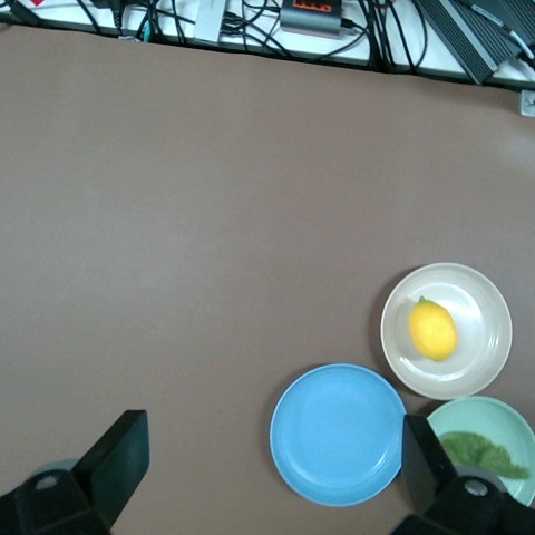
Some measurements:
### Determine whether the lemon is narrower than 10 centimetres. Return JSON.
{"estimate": true}

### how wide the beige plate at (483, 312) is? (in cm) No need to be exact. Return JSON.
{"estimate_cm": 20}

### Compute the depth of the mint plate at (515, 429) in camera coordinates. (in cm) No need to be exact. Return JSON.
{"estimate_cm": 64}

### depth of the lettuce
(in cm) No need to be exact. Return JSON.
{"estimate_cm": 63}

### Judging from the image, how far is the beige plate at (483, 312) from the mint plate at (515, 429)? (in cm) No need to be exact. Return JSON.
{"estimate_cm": 18}

